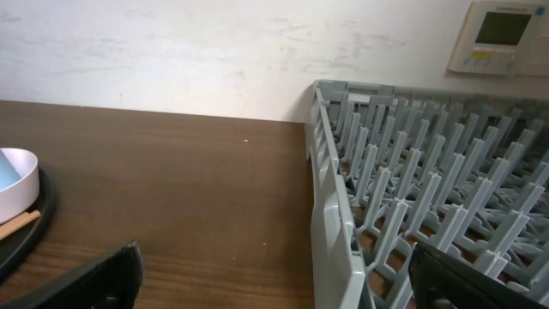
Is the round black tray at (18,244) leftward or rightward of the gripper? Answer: Left
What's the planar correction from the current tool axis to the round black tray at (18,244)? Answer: Left 267 mm, down 136 mm
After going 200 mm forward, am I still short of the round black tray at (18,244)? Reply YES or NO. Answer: NO
